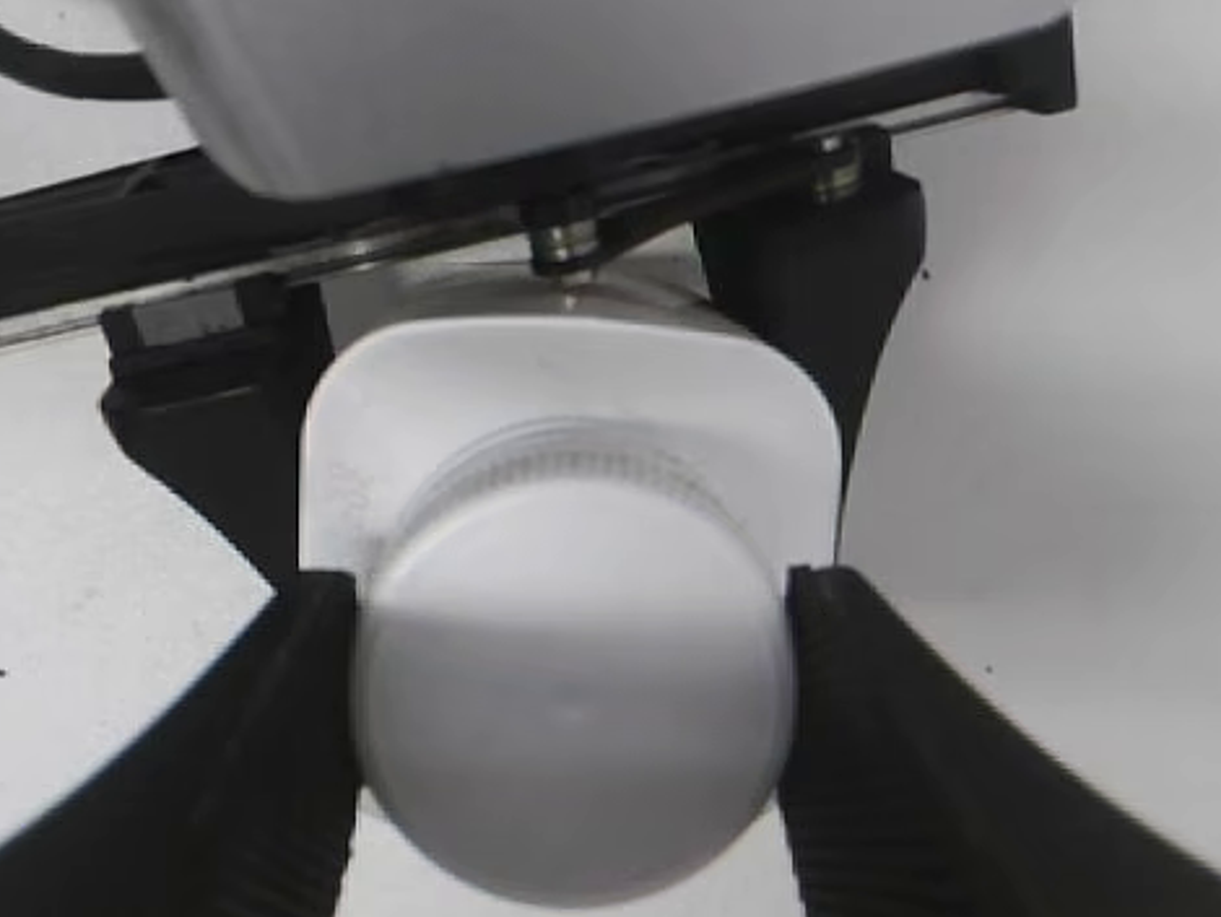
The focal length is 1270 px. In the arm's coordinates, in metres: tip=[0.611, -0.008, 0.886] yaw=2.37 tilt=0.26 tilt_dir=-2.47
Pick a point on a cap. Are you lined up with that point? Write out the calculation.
Cap: at (567, 707)
Going straight down, the gripper lands at: (575, 668)
Gap right in the image ~ -0.001 m
Gap up in the image ~ 0.003 m
Image right, in the arm's axes = (cos(yaw), sin(yaw)) = (cos(2.37), sin(2.37)) = (-0.717, 0.697)
Image up, in the arm's axes = (-sin(yaw), cos(yaw)) = (-0.697, -0.717)
Move = gap right * image right + gap up * image up = -0.001 * (-0.717, 0.697) + 0.003 * (-0.697, -0.717) = (-0.001, -0.003) m
New position = tip + move = (0.611, -0.008) + (-0.001, -0.003) = (0.610, -0.011) m
Length of the move = sqrt((-0.001)**2 + (-0.003)**2) = 0.003 m
Lined up (within 0.02 m)? 0.003 < 0.02, so yes
